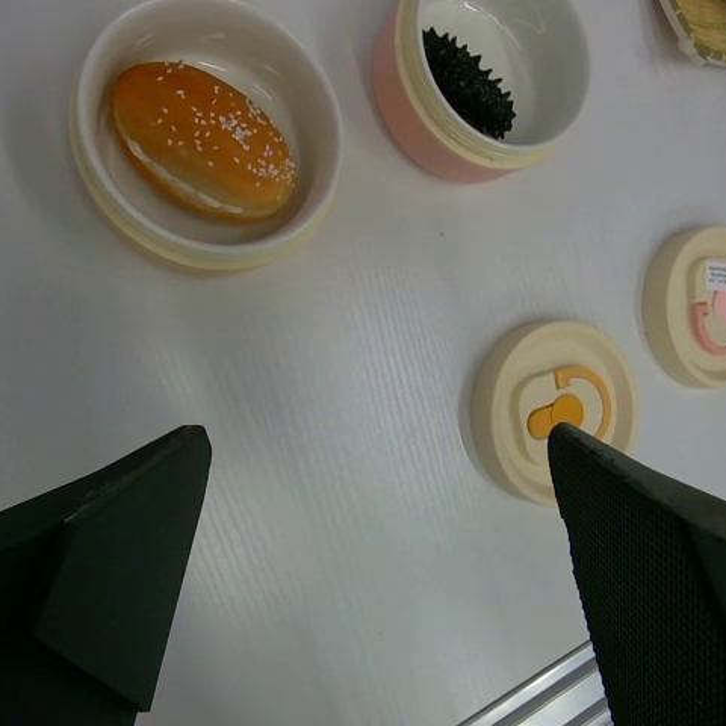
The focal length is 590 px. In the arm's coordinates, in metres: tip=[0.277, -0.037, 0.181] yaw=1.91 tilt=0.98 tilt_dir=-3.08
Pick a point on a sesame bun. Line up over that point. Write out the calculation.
Sesame bun: pixel (195, 135)
Going straight down, the gripper lands at: (256, 418)
Error right in the picture ≈ -0.037 m
Error up in the picture ≈ 0.116 m
Picture right, in the arm's axes = (cos(yaw), sin(yaw)) = (cos(1.91), sin(1.91)) = (-0.333, 0.943)
Picture up, in the arm's axes = (-sin(yaw), cos(yaw)) = (-0.943, -0.333)
Move = error right × picture right + error up × picture up = -0.037 × (-0.333, 0.943) + 0.116 × (-0.943, -0.333) = (-0.097, -0.074) m
New position = tip + move = (0.277, -0.037) + (-0.097, -0.074) = (0.180, -0.111) m
Distance to move = √((-0.097)² + (-0.074)²) = 0.122 m
Lined up before moving (within 0.02 m)? 0.122 ≥ 0.02, so no
